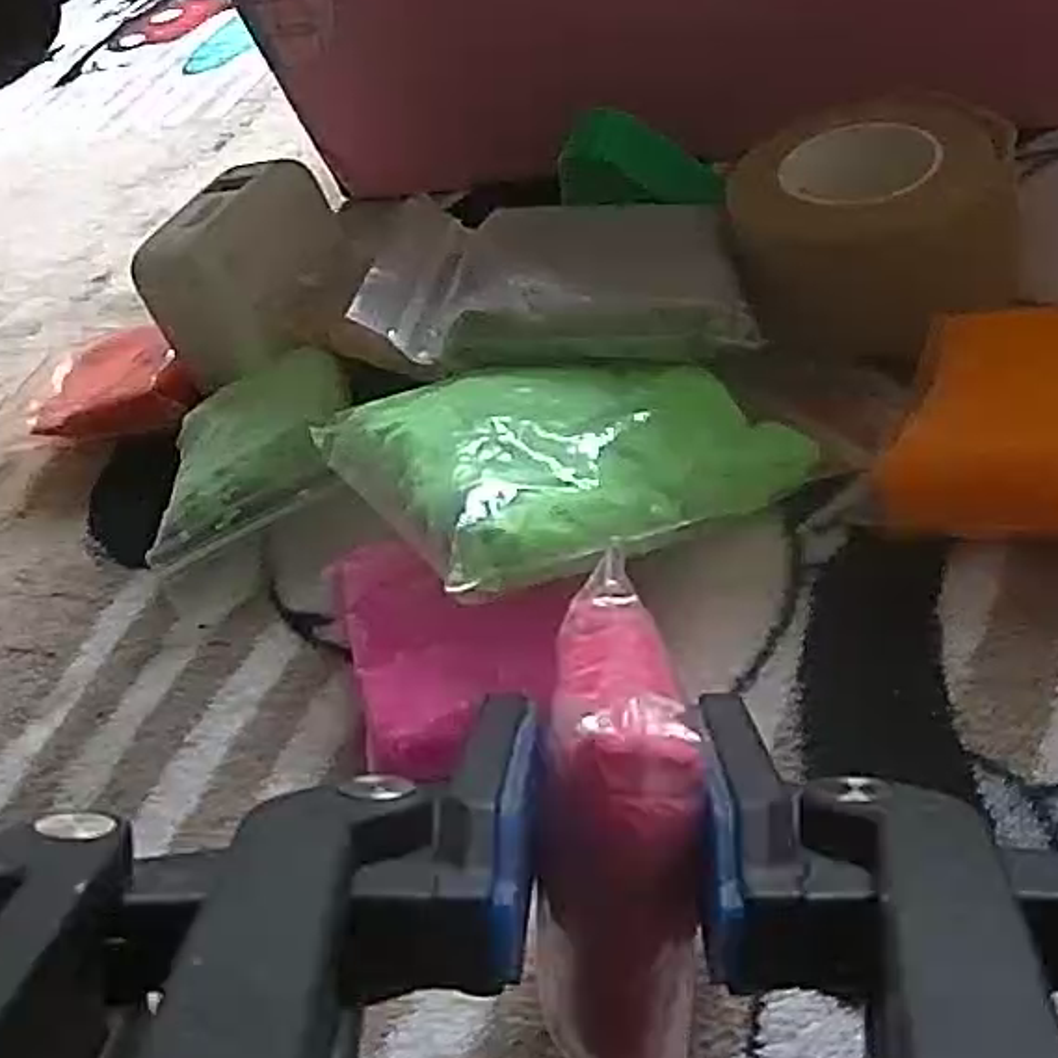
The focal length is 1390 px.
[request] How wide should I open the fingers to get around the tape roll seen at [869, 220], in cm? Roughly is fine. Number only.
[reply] 5
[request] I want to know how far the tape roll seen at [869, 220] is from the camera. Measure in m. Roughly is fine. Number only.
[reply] 0.21
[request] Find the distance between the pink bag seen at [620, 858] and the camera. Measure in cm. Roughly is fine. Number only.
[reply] 11
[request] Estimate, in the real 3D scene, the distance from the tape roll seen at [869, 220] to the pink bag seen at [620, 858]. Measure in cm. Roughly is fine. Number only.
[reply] 13
